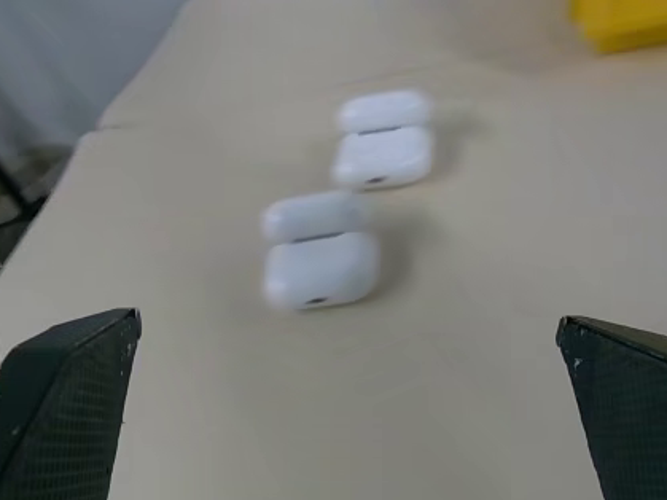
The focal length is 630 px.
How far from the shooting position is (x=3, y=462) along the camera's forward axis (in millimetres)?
56

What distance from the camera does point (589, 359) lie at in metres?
0.095

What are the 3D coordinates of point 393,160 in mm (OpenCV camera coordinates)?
(31, -46, 329)

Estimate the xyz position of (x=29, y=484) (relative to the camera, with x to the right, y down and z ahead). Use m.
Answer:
(-0.030, 0.024, 0.059)

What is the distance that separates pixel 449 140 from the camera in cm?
36.1

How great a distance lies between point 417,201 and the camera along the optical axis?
1.062 ft

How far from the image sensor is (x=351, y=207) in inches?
11.87

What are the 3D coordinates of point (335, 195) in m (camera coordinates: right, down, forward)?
(0.000, -0.026, 0.308)

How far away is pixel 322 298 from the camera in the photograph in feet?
0.888

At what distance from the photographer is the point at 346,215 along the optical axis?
0.979ft

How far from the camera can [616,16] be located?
1.136ft

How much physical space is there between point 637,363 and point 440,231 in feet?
0.728

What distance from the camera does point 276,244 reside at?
0.313m
